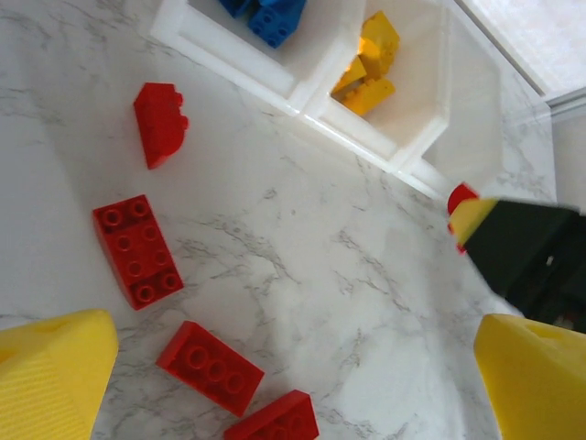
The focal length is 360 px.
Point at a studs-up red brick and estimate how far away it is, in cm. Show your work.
Pixel: (126, 228)
Opposite edges: (116, 204), (157, 300)
Size in pixels = √((157 − 116)² + (300 − 204)²) = 104 px
Physical size ≈ 6.2 cm
Distance from the camera = focal length × physical size ÷ size in pixels = 360 × 6.2 ÷ 104 = 21.5 cm
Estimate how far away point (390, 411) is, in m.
0.342
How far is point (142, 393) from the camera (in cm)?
21.9
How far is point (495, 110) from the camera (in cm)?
41.3
